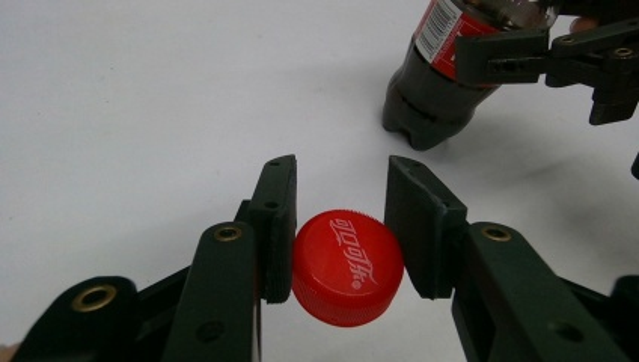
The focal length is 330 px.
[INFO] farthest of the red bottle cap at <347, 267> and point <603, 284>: Point <603, 284>.
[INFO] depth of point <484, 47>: 159 mm.
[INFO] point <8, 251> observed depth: 148 mm.
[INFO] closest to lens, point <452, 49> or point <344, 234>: Point <344, 234>.
